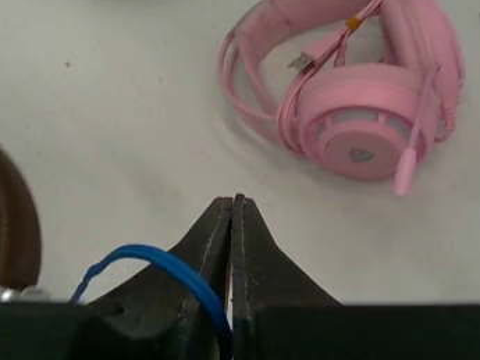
[request] How far is the ear cup at (356, 111) beyond where the jaws currently end, along the gripper axis? Answer in cm.
[reply] 17.4 cm
[request] Work out how far left or right the ear cup at (356, 111) is from the claw. Answer in cm.
[reply] Right by 7.4 cm
